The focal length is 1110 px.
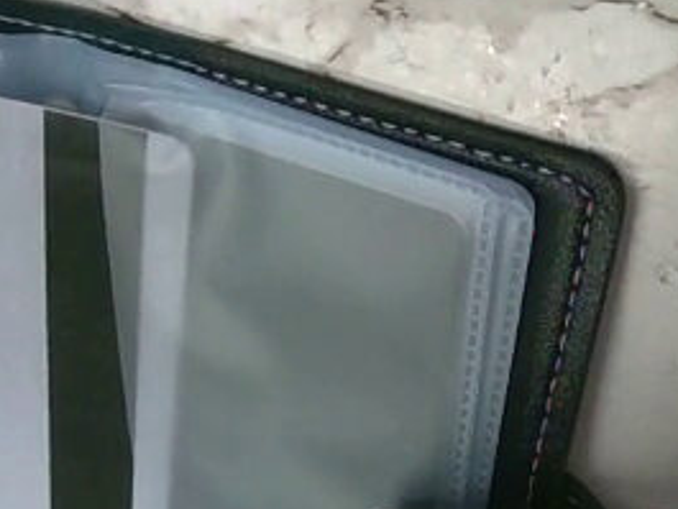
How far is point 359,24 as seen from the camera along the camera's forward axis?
0.444ft

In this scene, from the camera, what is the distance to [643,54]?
118 millimetres

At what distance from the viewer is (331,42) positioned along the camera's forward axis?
0.138 metres

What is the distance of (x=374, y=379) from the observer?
0.148 metres

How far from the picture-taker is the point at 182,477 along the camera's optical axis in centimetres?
17.0

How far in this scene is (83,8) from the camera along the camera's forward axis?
0.514 ft

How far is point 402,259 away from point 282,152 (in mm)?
20

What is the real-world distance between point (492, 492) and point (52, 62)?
0.268ft

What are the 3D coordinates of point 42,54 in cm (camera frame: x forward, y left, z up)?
(15.9, 3.8, 2.6)

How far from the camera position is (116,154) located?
0.152 m

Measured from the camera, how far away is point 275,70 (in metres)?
0.143

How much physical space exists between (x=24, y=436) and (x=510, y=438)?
0.076m

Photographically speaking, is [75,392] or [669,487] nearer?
[669,487]

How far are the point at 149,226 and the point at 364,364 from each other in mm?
34

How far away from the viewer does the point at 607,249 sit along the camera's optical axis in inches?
4.98

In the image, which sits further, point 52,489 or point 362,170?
point 52,489

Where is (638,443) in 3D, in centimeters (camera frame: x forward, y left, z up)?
(13.5, -3.8, -2.4)

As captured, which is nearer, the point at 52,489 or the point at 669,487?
the point at 669,487

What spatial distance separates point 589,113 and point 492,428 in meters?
0.042

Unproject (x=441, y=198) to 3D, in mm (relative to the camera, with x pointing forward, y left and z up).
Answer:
(134, -13, 7)

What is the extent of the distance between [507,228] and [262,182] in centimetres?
3.4
